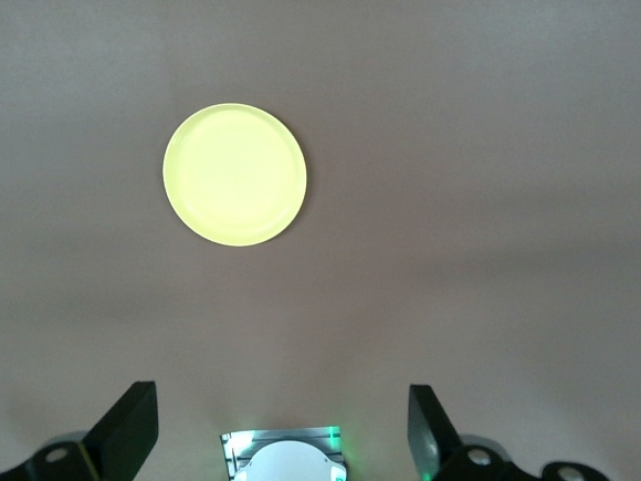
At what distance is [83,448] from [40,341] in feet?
2.15

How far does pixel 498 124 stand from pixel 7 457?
93.5 cm

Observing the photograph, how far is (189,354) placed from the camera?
2.145 feet

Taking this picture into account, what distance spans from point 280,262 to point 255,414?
0.27 meters

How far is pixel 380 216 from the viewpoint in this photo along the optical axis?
58.6 centimetres

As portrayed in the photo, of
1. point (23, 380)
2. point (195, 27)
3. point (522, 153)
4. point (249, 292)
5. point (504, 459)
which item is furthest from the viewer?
point (23, 380)

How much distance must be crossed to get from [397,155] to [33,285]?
1.814ft

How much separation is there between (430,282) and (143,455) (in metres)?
0.53

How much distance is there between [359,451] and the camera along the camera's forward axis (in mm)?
714

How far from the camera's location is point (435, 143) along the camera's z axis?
0.56 m

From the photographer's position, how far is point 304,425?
69.7cm

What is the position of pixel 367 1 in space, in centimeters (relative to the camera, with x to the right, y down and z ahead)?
(5.6, -28.4, 50.5)

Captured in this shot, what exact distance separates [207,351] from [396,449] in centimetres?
35.5

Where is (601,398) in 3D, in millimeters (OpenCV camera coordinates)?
(449, 253, 682)

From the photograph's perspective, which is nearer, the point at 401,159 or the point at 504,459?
the point at 504,459

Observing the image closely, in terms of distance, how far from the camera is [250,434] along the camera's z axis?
0.70 metres

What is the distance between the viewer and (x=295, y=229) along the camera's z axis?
1.942 ft

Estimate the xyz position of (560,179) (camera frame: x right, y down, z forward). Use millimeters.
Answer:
(322, -81, 572)

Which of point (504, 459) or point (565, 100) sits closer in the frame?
point (504, 459)

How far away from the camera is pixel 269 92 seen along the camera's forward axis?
0.54 metres

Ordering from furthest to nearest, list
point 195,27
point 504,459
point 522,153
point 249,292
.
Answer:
point 249,292, point 522,153, point 195,27, point 504,459

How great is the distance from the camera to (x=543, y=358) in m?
0.66

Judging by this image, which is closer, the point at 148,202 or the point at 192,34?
the point at 192,34
